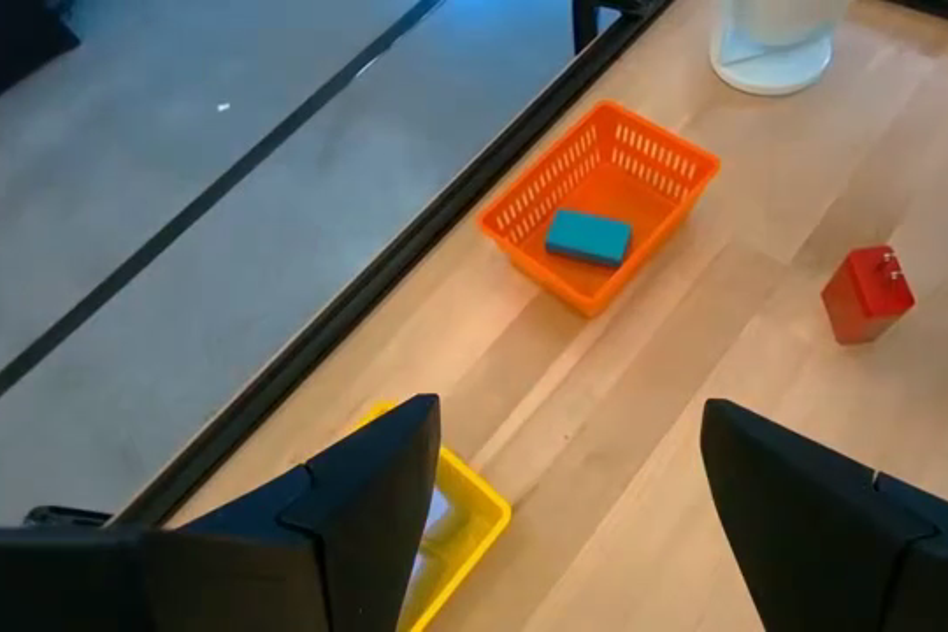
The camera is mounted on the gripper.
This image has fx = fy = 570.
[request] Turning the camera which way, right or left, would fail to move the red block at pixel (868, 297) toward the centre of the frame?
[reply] left
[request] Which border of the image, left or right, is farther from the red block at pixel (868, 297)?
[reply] left
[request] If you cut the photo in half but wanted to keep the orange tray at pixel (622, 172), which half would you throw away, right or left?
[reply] left
